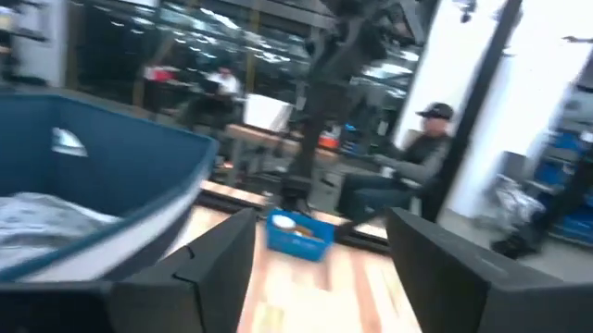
Q1. What distance is pixel (382, 192) from the camera at, in meters?
A1. 2.41 m

Q2. Of the two, pixel (114, 138) and pixel (569, 272), which is closest to the camera?
A2. pixel (114, 138)

Q3. Less than 7.2 m between the lens and pixel (485, 235)?
A3. yes

